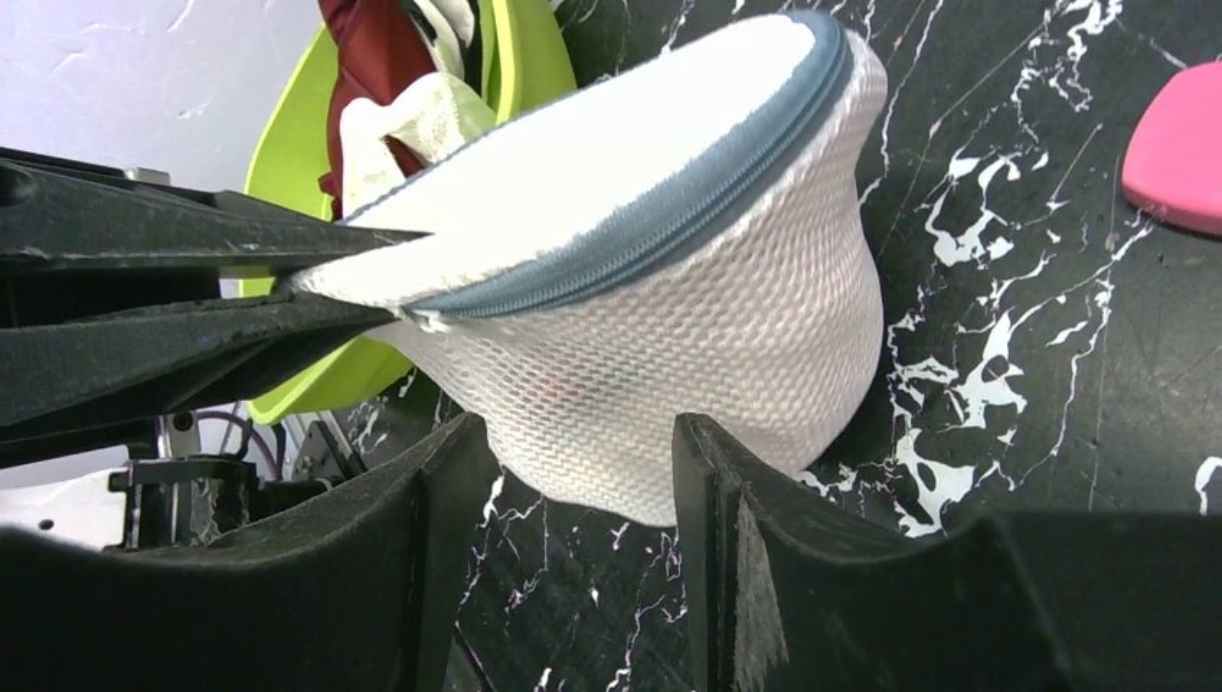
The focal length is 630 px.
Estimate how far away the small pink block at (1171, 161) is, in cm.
17.0
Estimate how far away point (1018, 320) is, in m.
0.204
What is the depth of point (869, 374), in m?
0.192
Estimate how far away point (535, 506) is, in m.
0.351
